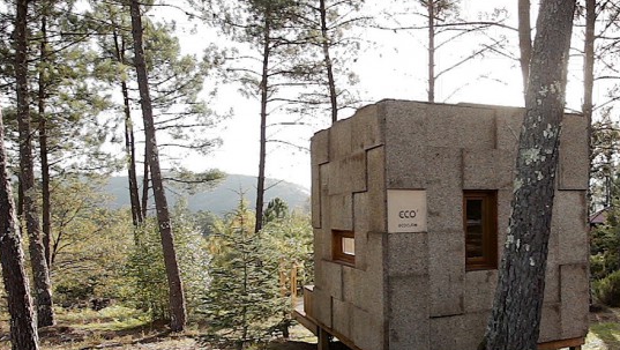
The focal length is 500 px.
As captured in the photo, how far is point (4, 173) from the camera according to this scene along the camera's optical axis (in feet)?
21.1

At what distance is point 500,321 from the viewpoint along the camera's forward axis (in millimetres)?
4149

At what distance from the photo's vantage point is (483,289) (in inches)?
193

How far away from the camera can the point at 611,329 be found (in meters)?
6.81

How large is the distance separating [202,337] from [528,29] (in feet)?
22.5

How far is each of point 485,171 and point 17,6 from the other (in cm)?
905

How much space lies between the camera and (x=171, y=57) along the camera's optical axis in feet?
52.8

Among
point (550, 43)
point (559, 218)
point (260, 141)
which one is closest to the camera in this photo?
point (550, 43)

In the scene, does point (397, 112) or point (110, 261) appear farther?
point (110, 261)

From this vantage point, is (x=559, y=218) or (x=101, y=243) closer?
(x=559, y=218)

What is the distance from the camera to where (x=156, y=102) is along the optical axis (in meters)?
16.2

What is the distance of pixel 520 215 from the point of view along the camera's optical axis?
4.08m

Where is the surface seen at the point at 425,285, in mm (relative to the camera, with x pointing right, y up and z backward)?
(1160, -1108, -4761)

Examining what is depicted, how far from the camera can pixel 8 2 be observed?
34.5ft

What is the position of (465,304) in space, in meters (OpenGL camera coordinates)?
(1.61, -1.34, -4.85)

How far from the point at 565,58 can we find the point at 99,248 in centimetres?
2060

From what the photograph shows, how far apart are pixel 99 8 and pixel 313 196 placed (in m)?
7.10

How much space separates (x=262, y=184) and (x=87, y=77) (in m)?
5.84

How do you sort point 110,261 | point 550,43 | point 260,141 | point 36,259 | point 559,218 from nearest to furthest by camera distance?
point 550,43
point 559,218
point 36,259
point 260,141
point 110,261

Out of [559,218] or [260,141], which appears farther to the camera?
[260,141]

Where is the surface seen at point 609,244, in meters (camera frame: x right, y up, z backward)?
(12.26, -2.82, -18.53)

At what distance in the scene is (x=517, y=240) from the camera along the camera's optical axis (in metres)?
4.09

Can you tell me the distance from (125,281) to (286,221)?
878cm
